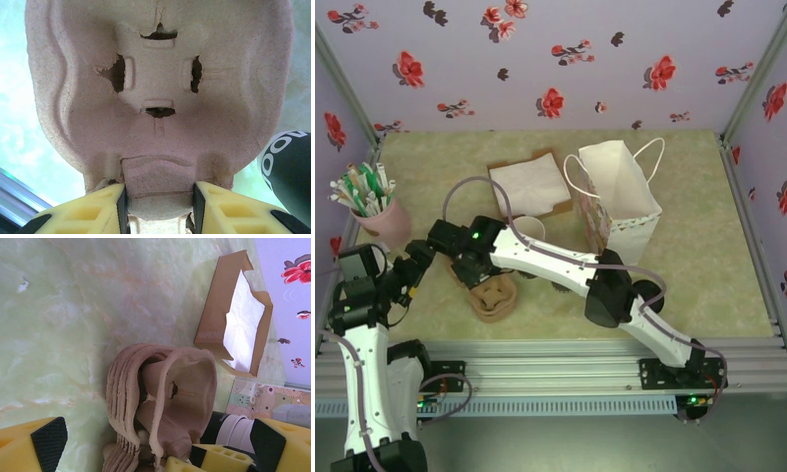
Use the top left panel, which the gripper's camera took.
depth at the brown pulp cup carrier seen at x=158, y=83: 116 mm
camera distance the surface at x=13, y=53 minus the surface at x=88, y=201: 110 mm
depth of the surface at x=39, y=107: 77 mm
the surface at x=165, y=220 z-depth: 97 mm
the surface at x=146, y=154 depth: 89 mm
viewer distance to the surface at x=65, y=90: 80 mm
